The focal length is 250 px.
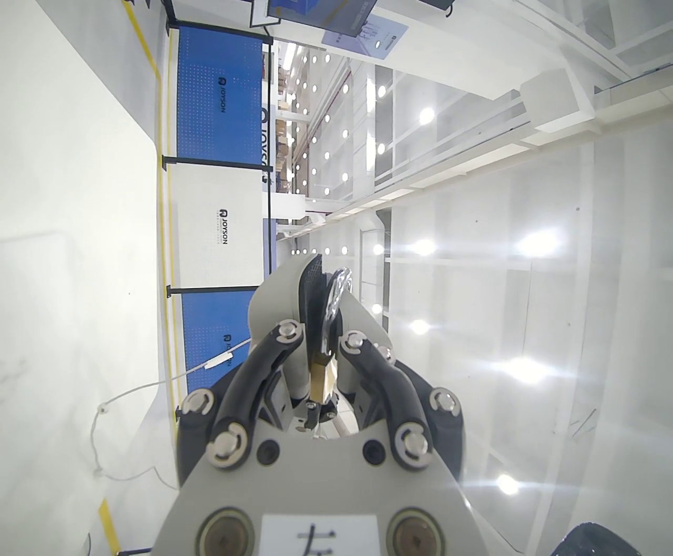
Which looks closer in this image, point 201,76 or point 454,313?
point 201,76

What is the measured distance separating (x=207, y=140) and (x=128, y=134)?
9.896 feet

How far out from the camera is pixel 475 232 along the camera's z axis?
5386 mm

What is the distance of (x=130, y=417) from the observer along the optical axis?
443mm

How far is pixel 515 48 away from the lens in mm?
2712

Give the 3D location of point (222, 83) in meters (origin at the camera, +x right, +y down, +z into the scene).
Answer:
(-1.242, -2.288, 2.831)

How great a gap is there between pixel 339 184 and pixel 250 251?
7.915 metres

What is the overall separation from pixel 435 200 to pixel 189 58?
18.275ft

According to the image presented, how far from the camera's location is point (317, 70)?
880.6 cm

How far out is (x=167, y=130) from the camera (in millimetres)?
2729

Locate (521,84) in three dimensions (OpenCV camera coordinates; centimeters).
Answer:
(277.2, -277.3, 330.9)

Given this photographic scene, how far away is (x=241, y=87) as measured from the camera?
290.2cm

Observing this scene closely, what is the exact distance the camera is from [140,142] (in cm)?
46.0

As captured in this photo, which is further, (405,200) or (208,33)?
(405,200)

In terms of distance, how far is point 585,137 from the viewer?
11.503 ft

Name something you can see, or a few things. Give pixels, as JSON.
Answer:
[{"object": "silver shackle", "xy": [336, 294]}]

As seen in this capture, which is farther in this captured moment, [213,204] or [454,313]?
[454,313]

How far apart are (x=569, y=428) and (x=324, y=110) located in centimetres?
1194.6
